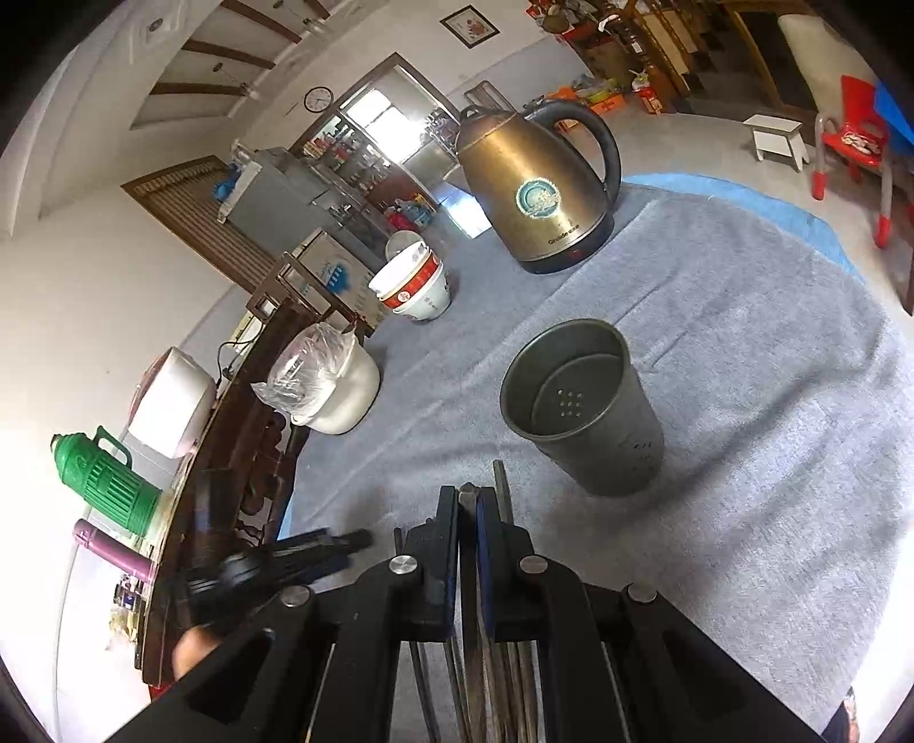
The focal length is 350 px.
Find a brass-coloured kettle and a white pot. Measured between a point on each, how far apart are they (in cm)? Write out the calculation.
Brass-coloured kettle: pixel (547, 204), depth ≈ 35.2 cm
White pot: pixel (353, 395), depth ≈ 52.9 cm
Gap across the image ≈ 34.5 cm
Depth gap = 52.9 − 35.2 = 17.7 cm
Distance = √(gap across the image² + depth gap²) = √(34.5² + 17.7²) = 38.8 cm
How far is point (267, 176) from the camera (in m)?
2.044
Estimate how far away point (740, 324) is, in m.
0.215
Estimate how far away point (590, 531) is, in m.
0.224
